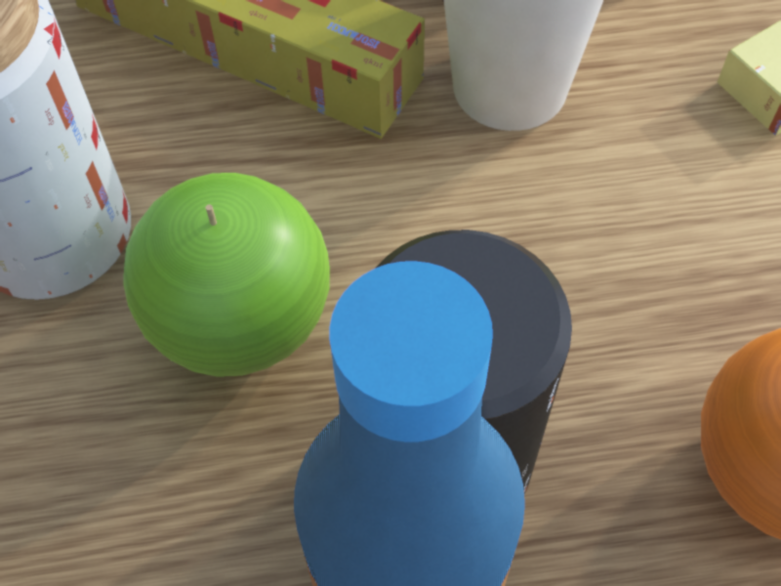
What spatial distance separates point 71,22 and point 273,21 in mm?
126

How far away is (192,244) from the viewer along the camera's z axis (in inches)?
15.39

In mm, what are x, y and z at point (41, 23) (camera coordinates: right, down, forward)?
(-121, -94, 370)

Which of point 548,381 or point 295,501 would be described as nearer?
point 295,501

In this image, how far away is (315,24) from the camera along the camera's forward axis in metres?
0.487

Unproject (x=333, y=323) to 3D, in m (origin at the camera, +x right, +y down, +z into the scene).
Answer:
(-0.011, 0.006, 0.196)

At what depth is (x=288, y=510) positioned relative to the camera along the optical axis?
0.417 m

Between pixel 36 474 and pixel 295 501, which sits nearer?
pixel 295 501

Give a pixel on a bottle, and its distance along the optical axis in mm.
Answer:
[409, 441], 204 mm

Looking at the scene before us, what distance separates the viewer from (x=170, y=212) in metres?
0.401

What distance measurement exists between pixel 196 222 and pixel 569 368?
6.55 inches

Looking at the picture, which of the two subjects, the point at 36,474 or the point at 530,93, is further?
the point at 530,93

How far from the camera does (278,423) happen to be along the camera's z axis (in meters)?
0.435

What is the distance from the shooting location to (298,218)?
41.0cm

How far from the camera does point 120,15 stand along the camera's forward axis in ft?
1.760

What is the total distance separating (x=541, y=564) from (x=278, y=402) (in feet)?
0.406

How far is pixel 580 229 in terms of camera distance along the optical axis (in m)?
0.481

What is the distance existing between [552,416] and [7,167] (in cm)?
23.2
